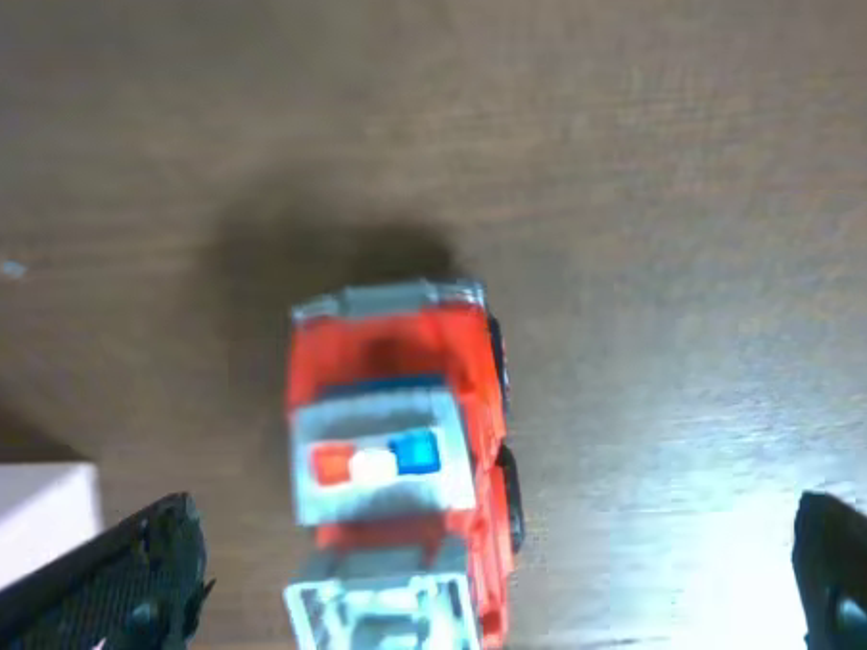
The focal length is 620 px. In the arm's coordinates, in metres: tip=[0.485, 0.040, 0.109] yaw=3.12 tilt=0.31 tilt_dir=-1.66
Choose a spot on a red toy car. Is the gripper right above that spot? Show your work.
Red toy car: pixel (403, 468)
Spot straight below the gripper: (476, 422)
Error right in the image ≈ -0.017 m
Error up in the image ≈ -0.007 m
Image right, in the arm's axes = (cos(yaw), sin(yaw)) = (cos(3.12), sin(3.12)) = (-1.000, 0.022)
Image up, in the arm's axes = (-sin(yaw), cos(yaw)) = (-0.022, -1.000)
Move = error right · image right + error up · image up = -0.017 · (-1.000, 0.022) + (-0.007) · (-0.022, -1.000) = (0.017, 0.007) m
New position = tip + move = (0.485, 0.040) + (0.017, 0.007) = (0.502, 0.047) m
Length of the move = √(0.017² + 0.007²) = 0.018 m
Lined up (within 0.02 m)? 0.018 < 0.02, so yes
